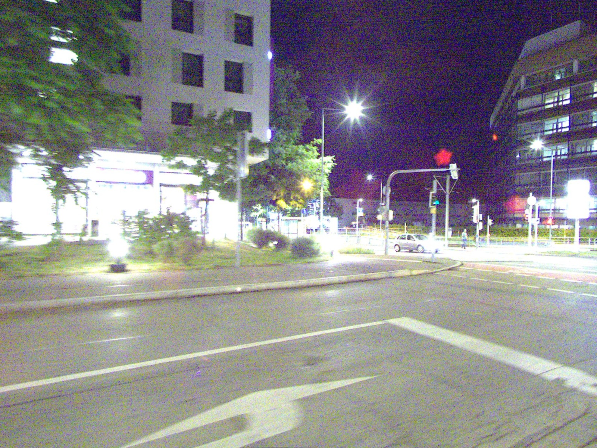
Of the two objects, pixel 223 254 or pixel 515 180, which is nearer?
pixel 223 254

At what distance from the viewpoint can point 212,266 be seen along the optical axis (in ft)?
33.4

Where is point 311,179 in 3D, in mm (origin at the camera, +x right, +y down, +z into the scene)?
(1117, -3779, 32805)

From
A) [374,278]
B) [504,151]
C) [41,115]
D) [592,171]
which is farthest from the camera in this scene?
[504,151]

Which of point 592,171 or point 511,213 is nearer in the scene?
point 592,171

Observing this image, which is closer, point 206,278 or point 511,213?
point 206,278

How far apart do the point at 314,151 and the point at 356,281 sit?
23446mm

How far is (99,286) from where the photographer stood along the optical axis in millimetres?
7020

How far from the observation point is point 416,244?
91.8 ft

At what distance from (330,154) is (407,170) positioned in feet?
35.9

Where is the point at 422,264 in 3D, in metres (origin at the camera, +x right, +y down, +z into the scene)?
(4.68, 1.47, 14.14)

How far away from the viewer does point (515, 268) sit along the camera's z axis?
13691 millimetres

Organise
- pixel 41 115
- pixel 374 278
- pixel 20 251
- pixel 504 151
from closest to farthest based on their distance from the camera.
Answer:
pixel 41 115 → pixel 374 278 → pixel 20 251 → pixel 504 151

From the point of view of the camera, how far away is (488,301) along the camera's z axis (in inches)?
291

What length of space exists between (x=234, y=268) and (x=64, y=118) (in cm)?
519

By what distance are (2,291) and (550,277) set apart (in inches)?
549

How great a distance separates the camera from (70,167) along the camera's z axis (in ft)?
35.8

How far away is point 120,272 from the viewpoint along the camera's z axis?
8.51 m

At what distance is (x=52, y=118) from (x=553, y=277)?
44.7 feet

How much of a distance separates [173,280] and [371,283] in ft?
15.8

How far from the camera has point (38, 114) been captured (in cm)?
666

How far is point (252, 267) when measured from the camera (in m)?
10.1

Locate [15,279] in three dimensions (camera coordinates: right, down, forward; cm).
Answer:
(-581, 110, 727)
